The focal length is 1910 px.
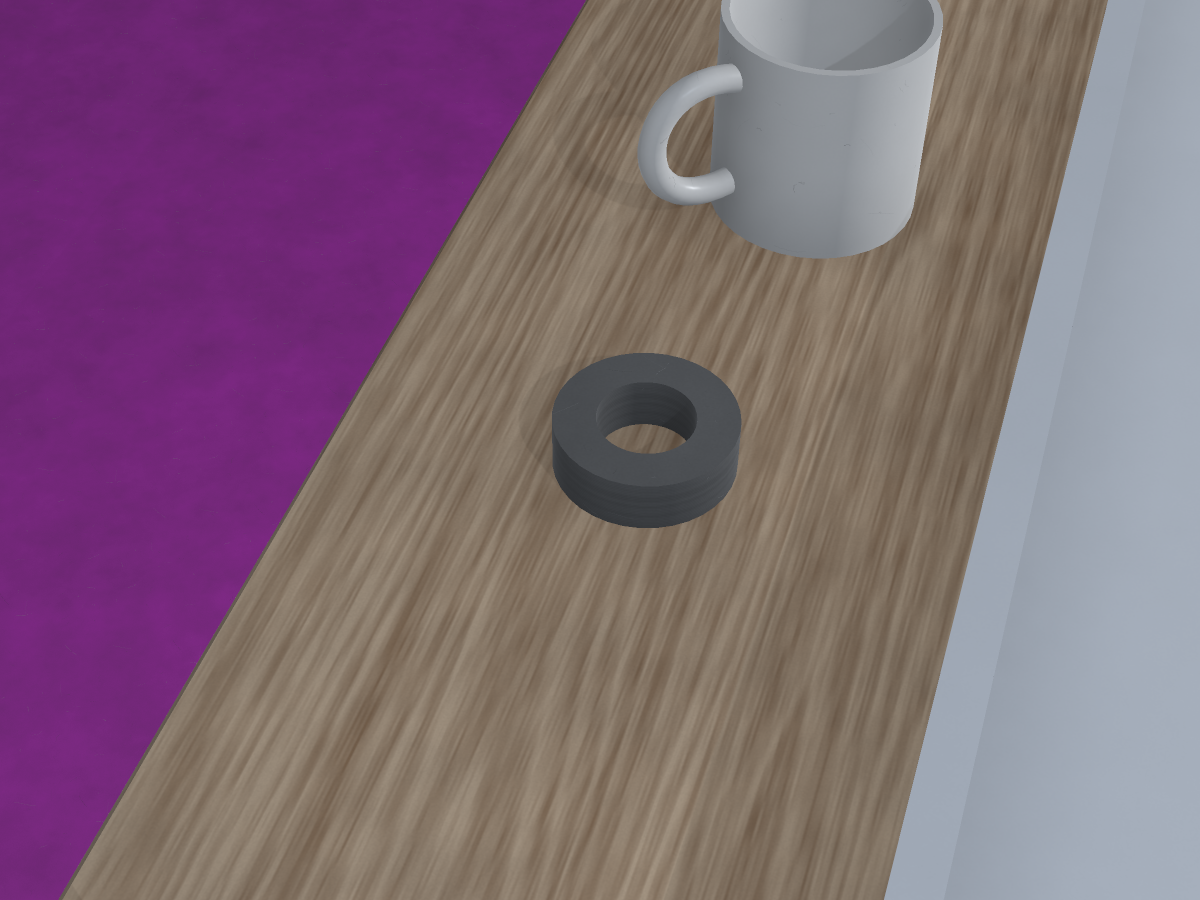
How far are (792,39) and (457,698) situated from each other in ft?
0.965

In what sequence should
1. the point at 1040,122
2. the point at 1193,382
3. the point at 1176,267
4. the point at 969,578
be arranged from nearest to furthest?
the point at 969,578, the point at 1193,382, the point at 1176,267, the point at 1040,122

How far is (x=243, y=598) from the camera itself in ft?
1.878

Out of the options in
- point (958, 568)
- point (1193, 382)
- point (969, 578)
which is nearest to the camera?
point (969, 578)

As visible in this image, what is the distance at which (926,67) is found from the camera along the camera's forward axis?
646 millimetres

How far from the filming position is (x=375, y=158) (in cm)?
205.2

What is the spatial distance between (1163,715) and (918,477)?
11.2 centimetres

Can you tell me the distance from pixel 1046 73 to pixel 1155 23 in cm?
5.9

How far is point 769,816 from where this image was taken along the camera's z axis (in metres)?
0.521

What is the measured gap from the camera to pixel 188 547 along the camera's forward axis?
166.3 centimetres

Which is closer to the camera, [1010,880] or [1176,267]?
[1010,880]

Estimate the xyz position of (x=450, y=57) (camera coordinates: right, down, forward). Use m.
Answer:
(-0.171, -0.449, 2.186)

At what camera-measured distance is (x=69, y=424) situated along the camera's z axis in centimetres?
176.6

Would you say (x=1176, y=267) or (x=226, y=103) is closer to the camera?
(x=1176, y=267)

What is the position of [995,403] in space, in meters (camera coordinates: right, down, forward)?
(0.131, -0.015, 0.635)

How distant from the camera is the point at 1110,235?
0.692 m

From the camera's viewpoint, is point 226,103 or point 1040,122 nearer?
point 1040,122

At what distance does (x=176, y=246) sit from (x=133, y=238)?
0.047m

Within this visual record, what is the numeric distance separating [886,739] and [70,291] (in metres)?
1.505

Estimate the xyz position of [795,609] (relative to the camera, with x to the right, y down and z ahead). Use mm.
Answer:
(59, 48, 572)

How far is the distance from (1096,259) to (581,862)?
308mm

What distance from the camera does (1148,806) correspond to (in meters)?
0.521

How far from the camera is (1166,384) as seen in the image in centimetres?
63.8
